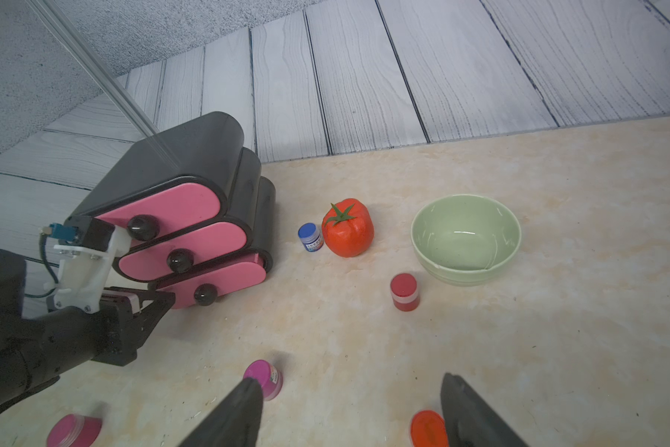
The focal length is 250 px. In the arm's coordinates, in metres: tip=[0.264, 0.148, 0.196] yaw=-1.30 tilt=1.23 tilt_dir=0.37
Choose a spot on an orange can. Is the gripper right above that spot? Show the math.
Orange can: at (427, 427)
Where the gripper would land: (408, 443)
Gap right in the image ~ 0.019 m
Gap up in the image ~ 0.006 m
Image right, in the arm's axes = (cos(yaw), sin(yaw)) = (cos(-1.30), sin(-1.30)) = (0.267, -0.964)
Image up, in the arm's axes = (-sin(yaw), cos(yaw)) = (0.964, 0.267)
Move = gap right * image right + gap up * image up = 0.019 * (0.267, -0.964) + 0.006 * (0.964, 0.267) = (0.011, -0.017) m
New position = tip + move = (0.264, 0.148) + (0.011, -0.017) = (0.275, 0.131) m
Length of the move = sqrt(0.011**2 + (-0.017)**2) = 0.02025 m
Lined up (within 0.02 m)? 0.02025 >= 0.02, so no
